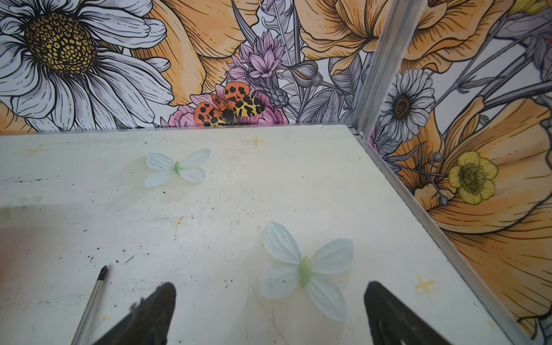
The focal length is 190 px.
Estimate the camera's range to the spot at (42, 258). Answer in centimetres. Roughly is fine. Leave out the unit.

20

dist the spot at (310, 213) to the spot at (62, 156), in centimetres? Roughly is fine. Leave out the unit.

41

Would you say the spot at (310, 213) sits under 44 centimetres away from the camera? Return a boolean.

true

